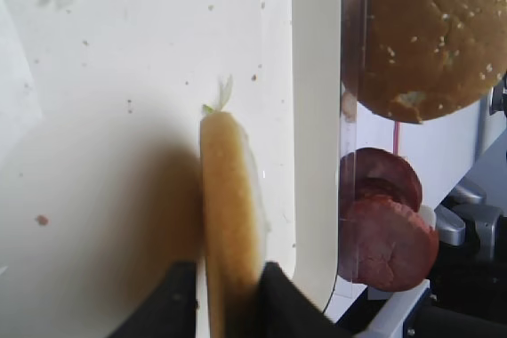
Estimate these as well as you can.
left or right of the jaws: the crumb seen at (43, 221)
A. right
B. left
B
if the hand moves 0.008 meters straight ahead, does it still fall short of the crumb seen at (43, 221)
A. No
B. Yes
B
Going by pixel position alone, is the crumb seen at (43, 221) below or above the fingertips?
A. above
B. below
A
